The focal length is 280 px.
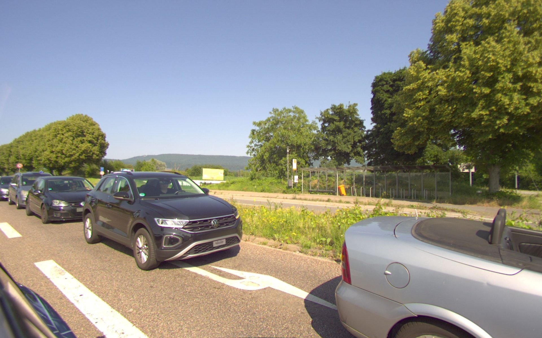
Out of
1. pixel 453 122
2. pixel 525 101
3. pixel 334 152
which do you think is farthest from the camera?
pixel 334 152

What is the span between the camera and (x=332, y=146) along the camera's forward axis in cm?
3207

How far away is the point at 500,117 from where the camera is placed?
14800mm

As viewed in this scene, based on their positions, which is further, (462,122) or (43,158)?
(43,158)

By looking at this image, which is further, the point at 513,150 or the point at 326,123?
the point at 326,123

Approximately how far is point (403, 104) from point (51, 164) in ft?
269

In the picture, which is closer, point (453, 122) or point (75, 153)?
point (453, 122)

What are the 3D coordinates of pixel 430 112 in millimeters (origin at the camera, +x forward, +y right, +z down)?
(19637, 11402, -3745)

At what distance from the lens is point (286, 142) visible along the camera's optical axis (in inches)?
1288

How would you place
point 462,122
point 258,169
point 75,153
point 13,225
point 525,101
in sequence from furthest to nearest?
point 75,153
point 258,169
point 462,122
point 525,101
point 13,225

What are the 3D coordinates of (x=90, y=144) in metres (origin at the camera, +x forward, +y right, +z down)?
(71.48, -44.75, -5.76)

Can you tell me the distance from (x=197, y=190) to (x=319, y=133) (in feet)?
103

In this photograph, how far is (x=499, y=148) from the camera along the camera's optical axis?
61.7 feet

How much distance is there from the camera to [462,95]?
16.3 m

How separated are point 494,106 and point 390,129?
33.4ft

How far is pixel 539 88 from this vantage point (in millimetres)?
14033

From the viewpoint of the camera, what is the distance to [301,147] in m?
34.2

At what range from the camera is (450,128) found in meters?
21.6

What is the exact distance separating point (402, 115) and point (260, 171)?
62.3 feet

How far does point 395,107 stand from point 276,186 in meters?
14.4

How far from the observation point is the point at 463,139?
21133 mm

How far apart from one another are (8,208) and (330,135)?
28.0 meters

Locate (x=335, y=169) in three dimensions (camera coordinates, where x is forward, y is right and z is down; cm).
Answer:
(2687, 655, 9)
